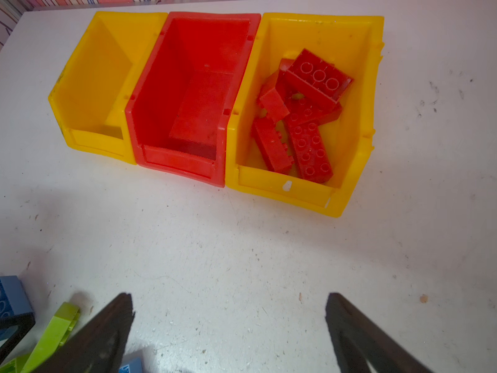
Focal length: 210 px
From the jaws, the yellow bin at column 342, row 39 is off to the right as seen in the photo.
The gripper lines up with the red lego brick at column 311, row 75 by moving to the right.
